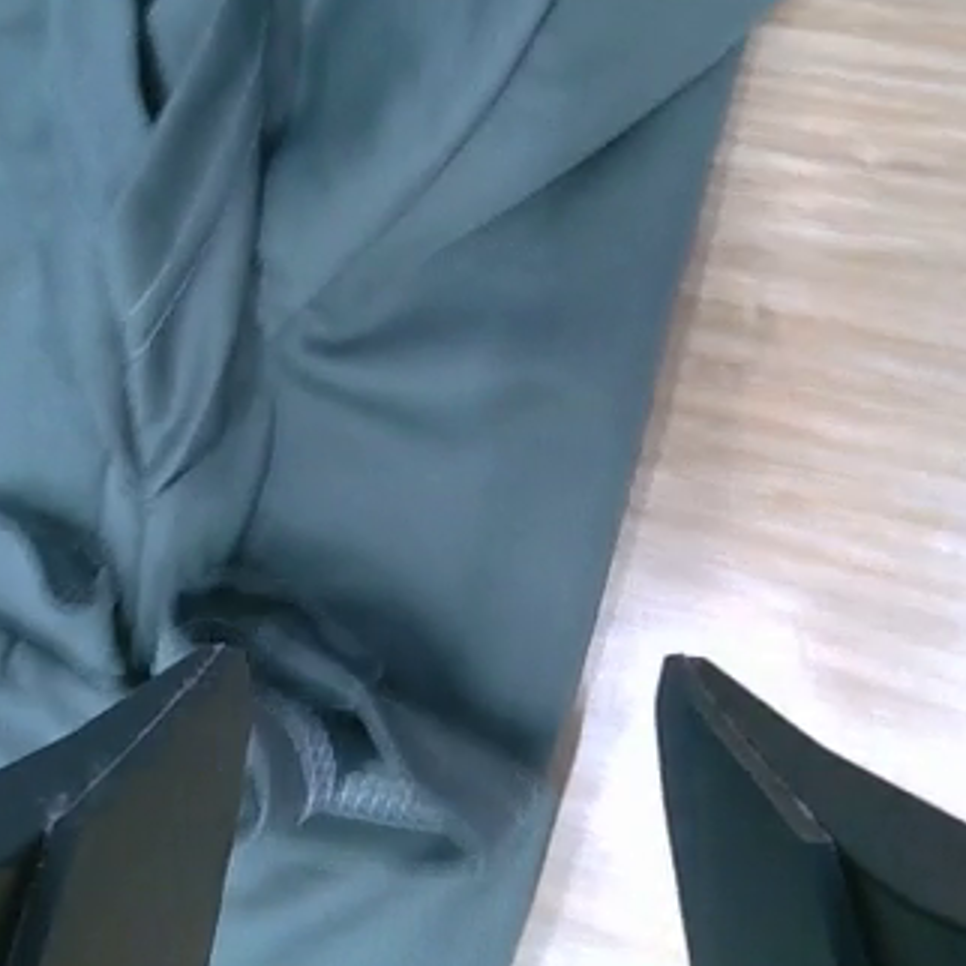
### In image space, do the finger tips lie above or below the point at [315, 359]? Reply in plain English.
The finger tips appear below the point at [315, 359] in the picture.

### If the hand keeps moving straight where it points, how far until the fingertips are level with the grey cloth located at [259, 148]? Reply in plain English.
It's 12.7 centimetres.

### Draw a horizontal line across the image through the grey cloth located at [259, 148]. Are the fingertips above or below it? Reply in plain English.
In the image, the fingertips are below the grey cloth located at [259, 148].

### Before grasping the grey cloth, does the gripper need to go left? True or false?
True.

